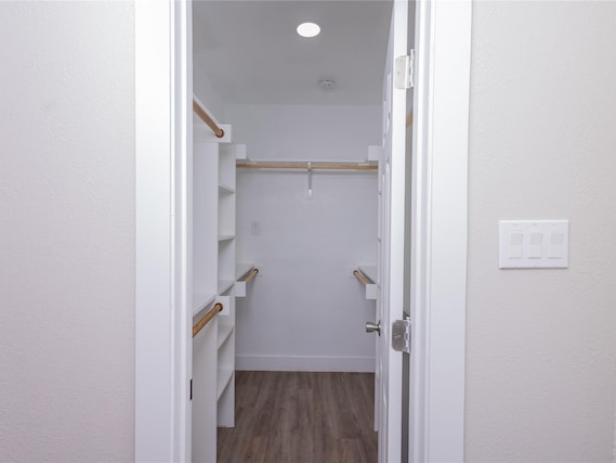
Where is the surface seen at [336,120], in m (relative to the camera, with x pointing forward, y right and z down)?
(3.02, 0.25, -0.97)

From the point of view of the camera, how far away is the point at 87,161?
0.78 meters

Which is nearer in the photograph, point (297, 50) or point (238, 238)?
point (297, 50)

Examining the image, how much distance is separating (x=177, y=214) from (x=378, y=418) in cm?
160

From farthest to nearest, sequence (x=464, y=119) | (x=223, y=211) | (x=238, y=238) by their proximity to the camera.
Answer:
(x=238, y=238) → (x=223, y=211) → (x=464, y=119)

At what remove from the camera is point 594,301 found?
78cm

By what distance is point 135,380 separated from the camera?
0.78 meters

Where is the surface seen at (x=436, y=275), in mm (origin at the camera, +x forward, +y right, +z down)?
(773, 291, 100)

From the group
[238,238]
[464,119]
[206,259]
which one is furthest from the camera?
[238,238]

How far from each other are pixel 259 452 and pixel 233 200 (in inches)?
59.4

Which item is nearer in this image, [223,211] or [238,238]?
[223,211]

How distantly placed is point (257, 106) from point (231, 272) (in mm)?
1554

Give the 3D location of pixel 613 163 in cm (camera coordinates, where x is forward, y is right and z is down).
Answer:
(77, 69, -15)

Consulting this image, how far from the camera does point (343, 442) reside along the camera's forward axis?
2.03 m

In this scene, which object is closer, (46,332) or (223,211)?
(46,332)

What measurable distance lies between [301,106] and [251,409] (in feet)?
8.01

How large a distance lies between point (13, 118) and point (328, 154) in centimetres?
244

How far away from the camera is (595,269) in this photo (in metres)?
0.78

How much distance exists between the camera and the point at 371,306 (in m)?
3.05

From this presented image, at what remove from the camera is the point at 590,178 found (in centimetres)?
78

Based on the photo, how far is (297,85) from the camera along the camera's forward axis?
2579 mm

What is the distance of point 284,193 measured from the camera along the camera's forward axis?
119 inches

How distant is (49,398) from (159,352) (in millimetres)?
293
